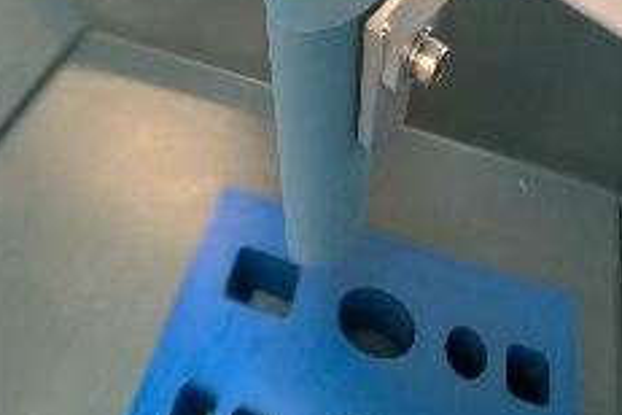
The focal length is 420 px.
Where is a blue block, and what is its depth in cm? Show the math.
Pixel: (467, 405)
Endpoints: (154, 354), (577, 354)
Size in pixels = 577 − 154 = 423 px
Physical size ≈ 23.7 cm
Distance = focal length × physical size / size in pixels = 420 × 23.7 / 423 = 23.5 cm
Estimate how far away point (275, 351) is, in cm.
23.8
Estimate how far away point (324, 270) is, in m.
0.261
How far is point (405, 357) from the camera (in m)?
0.233
